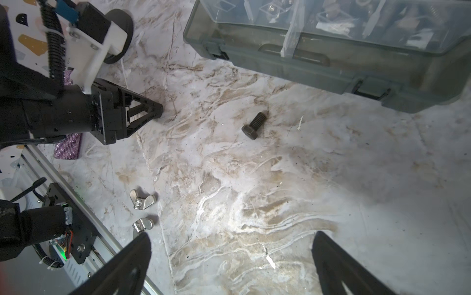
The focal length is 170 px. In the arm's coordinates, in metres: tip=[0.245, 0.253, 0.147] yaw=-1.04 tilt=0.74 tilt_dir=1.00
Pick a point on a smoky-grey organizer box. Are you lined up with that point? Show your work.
Smoky-grey organizer box: at (398, 59)
Going straight down, the gripper lands at: (271, 206)
Gap right in the picture ≈ 0.145 m
Gap up in the picture ≈ 0.152 m
Picture right, in the arm's axes = (cos(yaw), sin(yaw)) = (cos(-1.04), sin(-1.04)) = (0.506, -0.862)
Picture up, in the arm's axes = (-sin(yaw), cos(yaw)) = (0.862, 0.506)
Move = gap right × picture right + gap up × picture up = 0.145 × (0.506, -0.862) + 0.152 × (0.862, 0.506) = (0.204, -0.048) m
Goal = tip + move = (0.245, 0.253) + (0.204, -0.048) = (0.449, 0.205) m
Length of the move = √(0.204² + (-0.048)²) = 0.210 m
Lined up (within 0.02 m)? 0.210 ≥ 0.02, so no
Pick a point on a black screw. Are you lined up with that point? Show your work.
Black screw: at (251, 128)
Going straight down, the gripper lands at: (271, 206)
Gap right in the picture ≈ -0.018 m
Gap up in the picture ≈ 0.093 m
Picture right, in the arm's axes = (cos(yaw), sin(yaw)) = (cos(-1.04), sin(-1.04)) = (0.506, -0.862)
Picture up, in the arm's axes = (-sin(yaw), cos(yaw)) = (0.862, 0.506)
Move = gap right × picture right + gap up × picture up = -0.018 × (0.506, -0.862) + 0.093 × (0.862, 0.506) = (0.071, 0.063) m
Goal = tip + move = (0.245, 0.253) + (0.071, 0.063) = (0.316, 0.316) m
Length of the move = √(0.071² + 0.063²) = 0.095 m
Lined up (within 0.02 m)? 0.095 ≥ 0.02, so no
